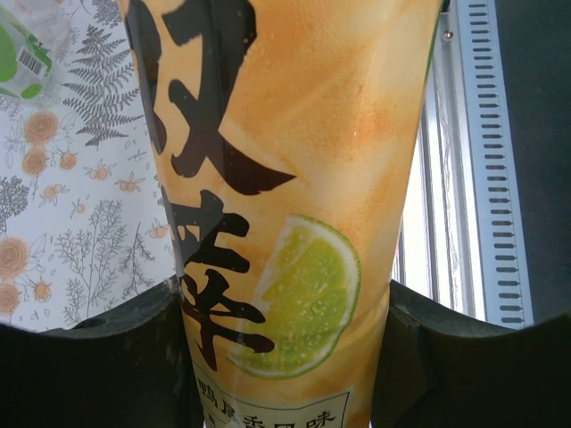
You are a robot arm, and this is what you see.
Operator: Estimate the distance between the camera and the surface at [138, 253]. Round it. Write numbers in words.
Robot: Thirty-five centimetres
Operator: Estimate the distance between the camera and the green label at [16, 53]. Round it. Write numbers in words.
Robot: Thirty-four centimetres
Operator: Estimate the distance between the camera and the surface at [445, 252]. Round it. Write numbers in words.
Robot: Thirty-three centimetres
